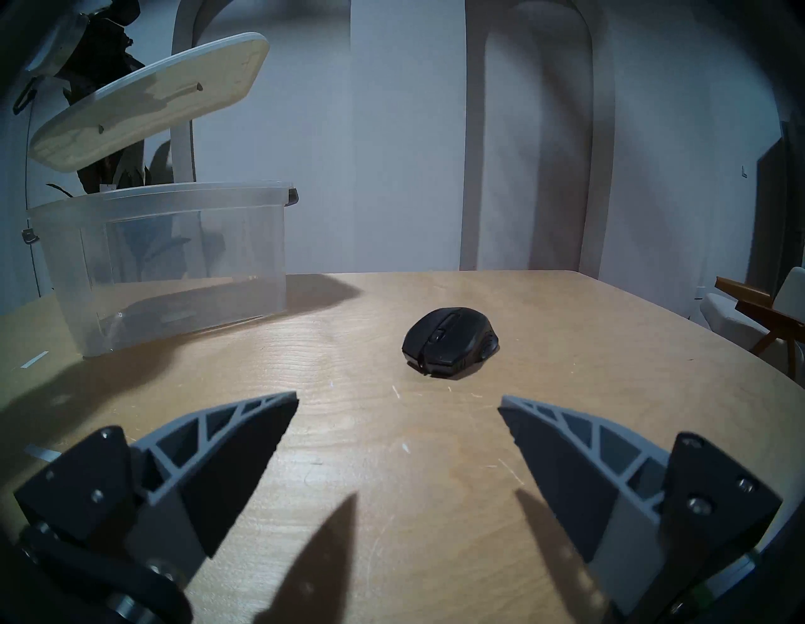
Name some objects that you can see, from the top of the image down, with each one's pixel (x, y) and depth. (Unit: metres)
1. clear plastic container: [131, 266]; 0.267 m
2. black computer mouse: [445, 342]; 0.249 m

